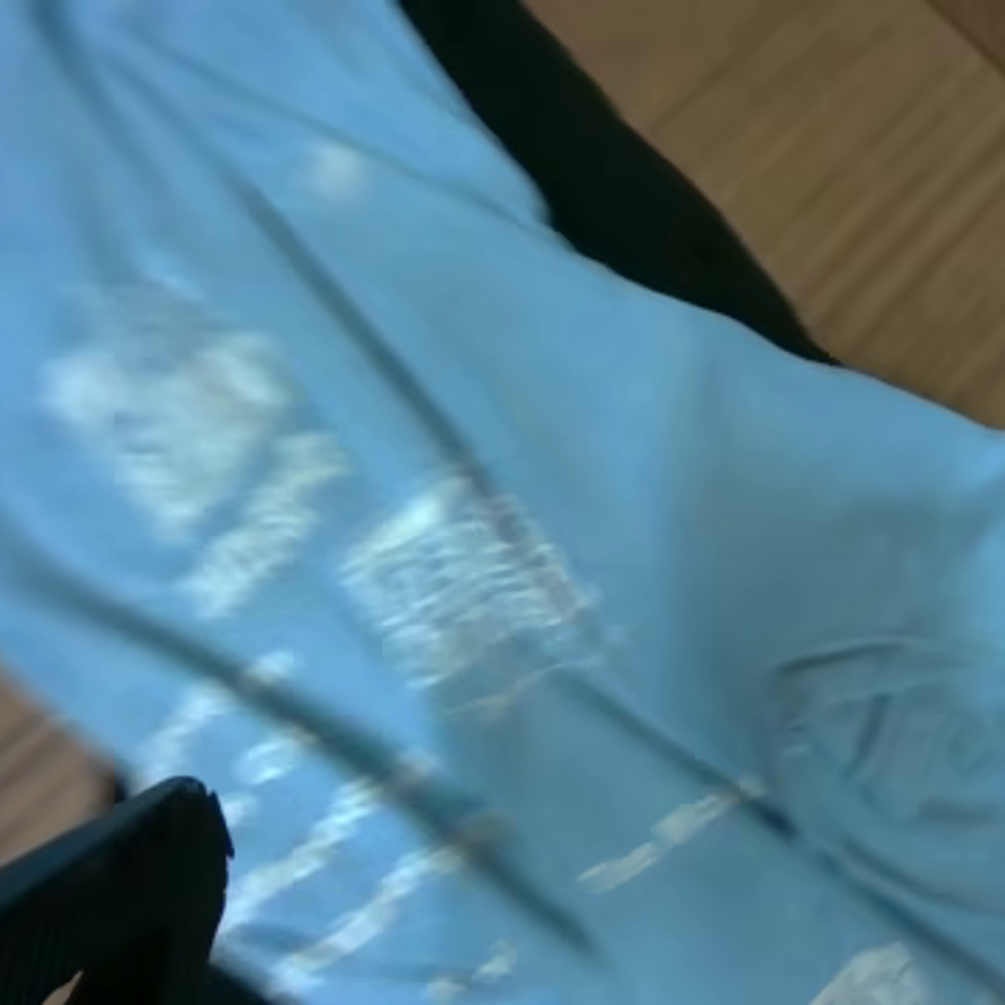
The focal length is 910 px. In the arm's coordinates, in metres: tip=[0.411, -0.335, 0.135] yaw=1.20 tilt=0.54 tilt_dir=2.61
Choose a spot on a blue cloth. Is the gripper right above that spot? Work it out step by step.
Blue cloth: at (568, 596)
Going straight down, the gripper lands at: (592, 694)
Gap right in the picture ≈ -0.007 m
Gap up in the picture ≈ 0.024 m
Picture right, in the arm's axes = (cos(yaw), sin(yaw)) = (cos(1.20), sin(1.20)) = (0.362, 0.932)
Picture up, in the arm's axes = (-sin(yaw), cos(yaw)) = (-0.932, 0.362)
Move = gap right × picture right + gap up × picture up = -0.007 × (0.362, 0.932) + 0.024 × (-0.932, 0.362) = (-0.025, 0.002) m
Target = tip + move = (0.411, -0.335) + (-0.025, 0.002) = (0.386, -0.333) m
Distance to move = √((-0.025)² + 0.002²) = 0.025 m
Lined up (within 0.02 m)? 0.025 ≥ 0.02, so no
